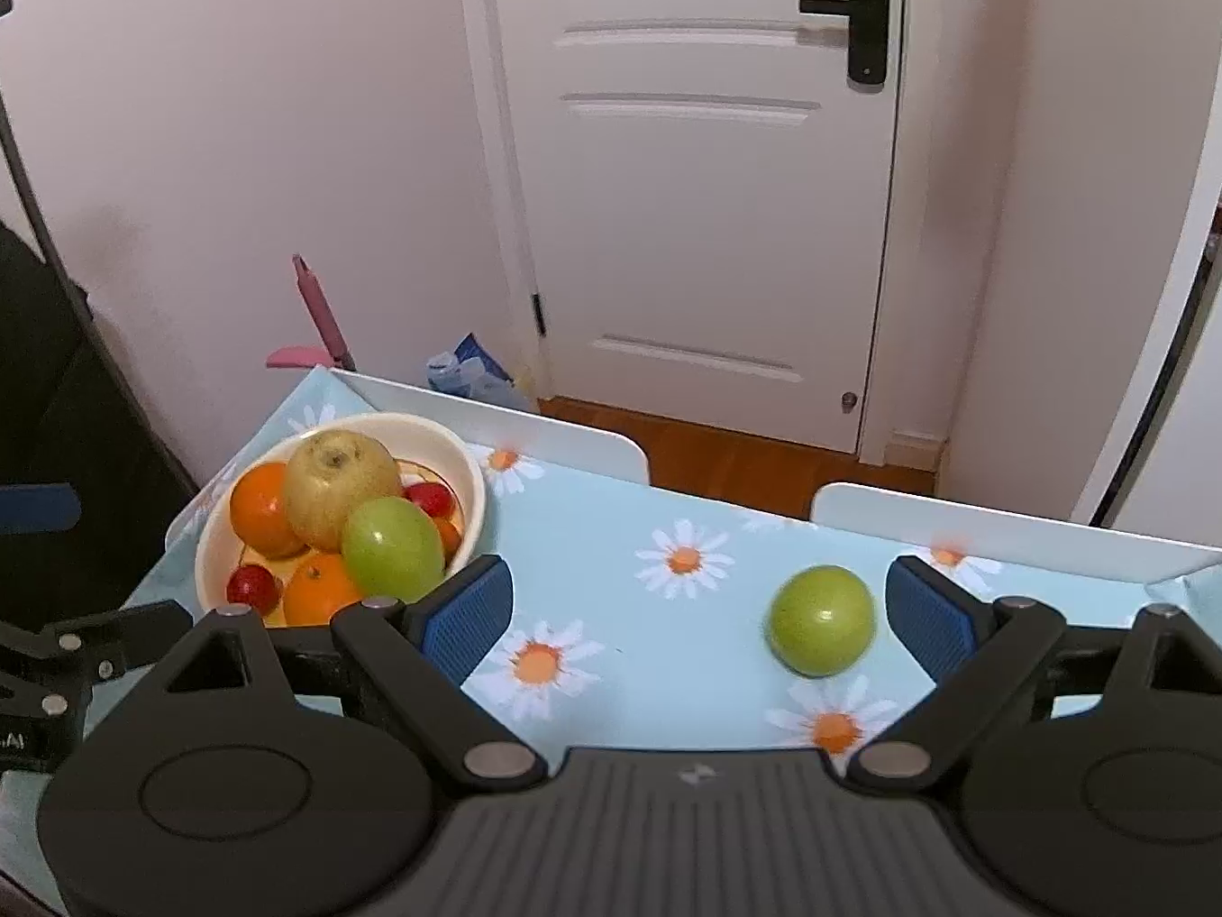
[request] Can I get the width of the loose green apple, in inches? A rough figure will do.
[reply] I'd say 2 inches.
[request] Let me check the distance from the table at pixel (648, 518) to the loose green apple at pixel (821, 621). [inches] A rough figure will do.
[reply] 5 inches or so.
